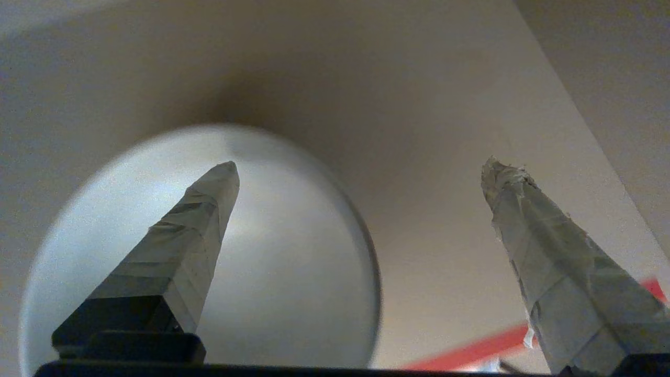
The depth of pixel 500,326 is 6 inches.
The depth of pixel 438,279 is 7 inches.
The depth of the dish at 293,273 is 7 inches.
The depth of pixel 639,239 is 6 inches.
The depth of pixel 350,159 is 8 inches.
The depth of pixel 234,109 is 8 inches.
